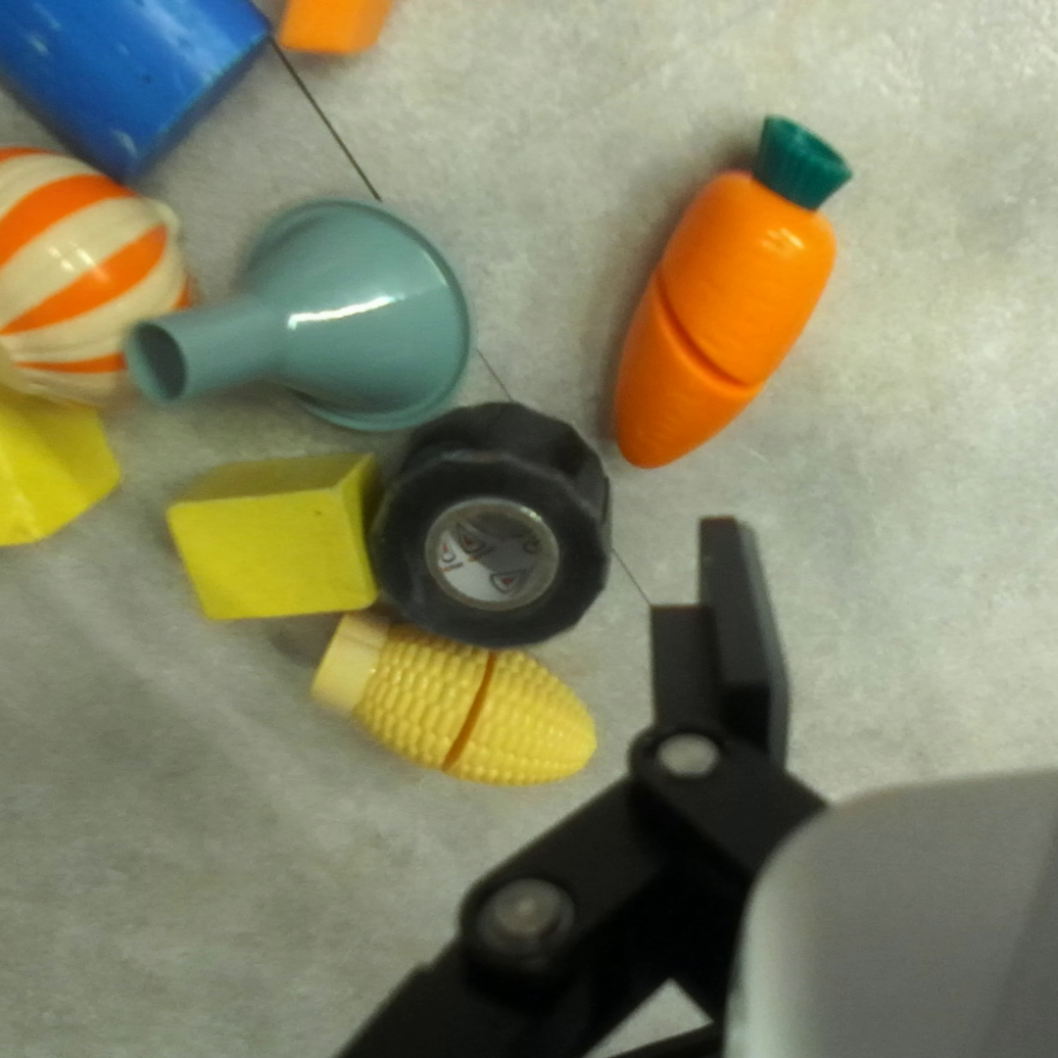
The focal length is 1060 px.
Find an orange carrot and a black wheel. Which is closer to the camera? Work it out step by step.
Orange carrot: at (729, 315), depth: about 21.5 cm
Black wheel: at (491, 524), depth: about 24.4 cm
Compare the depths: 21.5 < 24.4
Closer to the camera: orange carrot
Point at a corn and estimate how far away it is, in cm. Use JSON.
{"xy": [457, 704], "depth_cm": 26.7}
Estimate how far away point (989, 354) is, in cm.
25.6
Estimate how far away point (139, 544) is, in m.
0.28
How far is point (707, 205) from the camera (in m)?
0.21
